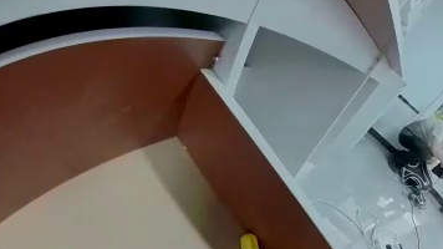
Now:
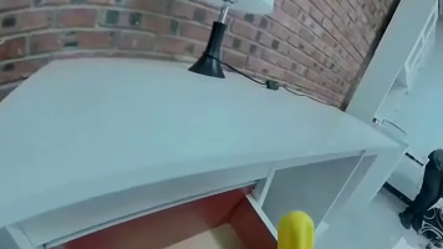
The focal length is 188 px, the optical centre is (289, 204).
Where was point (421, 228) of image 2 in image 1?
[402, 176]
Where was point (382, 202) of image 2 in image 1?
[367, 146]
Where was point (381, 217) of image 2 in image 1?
[366, 160]
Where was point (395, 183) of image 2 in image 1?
[380, 129]
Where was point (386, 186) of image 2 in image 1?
[371, 131]
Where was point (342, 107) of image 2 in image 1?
hidden
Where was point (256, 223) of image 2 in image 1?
[222, 124]
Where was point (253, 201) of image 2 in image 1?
[216, 82]
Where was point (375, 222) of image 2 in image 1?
[359, 165]
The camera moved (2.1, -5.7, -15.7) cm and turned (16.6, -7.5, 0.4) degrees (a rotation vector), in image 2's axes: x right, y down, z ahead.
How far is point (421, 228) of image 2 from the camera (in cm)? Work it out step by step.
Same point in image 1: (402, 176)
Lens distortion: too large to triangulate
Depth by eye ≈ 195.5 cm
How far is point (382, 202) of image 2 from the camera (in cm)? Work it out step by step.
Same point in image 1: (367, 146)
Lens distortion: too large to triangulate
Depth by eye ≈ 217.8 cm
